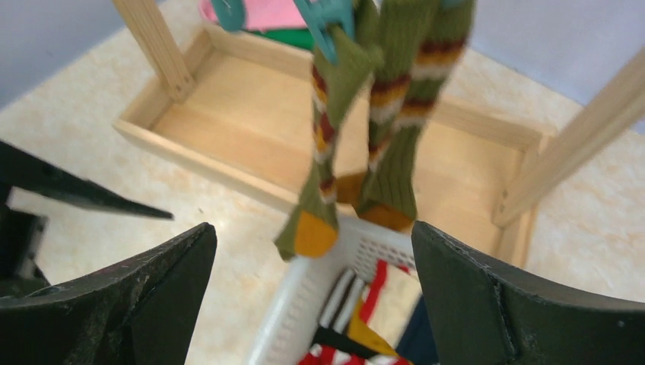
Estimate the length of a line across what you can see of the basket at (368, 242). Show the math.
Physical span ≈ 16.5 cm
Edges: (254, 343), (392, 231)
Span in pixels = √((392 - 254)² + (343 - 231)²) = 178 px
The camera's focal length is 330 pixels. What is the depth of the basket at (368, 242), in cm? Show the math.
Distance = focal length · physical span / span in pixels = 330 · 16.5 / 178 = 30.6 cm
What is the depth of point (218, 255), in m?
0.434
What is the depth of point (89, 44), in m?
0.657
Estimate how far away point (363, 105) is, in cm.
52.0
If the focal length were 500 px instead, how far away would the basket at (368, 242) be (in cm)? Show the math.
Distance = focal length · physical span / span in pixels = 500 · 16.5 / 178 = 46.3 cm
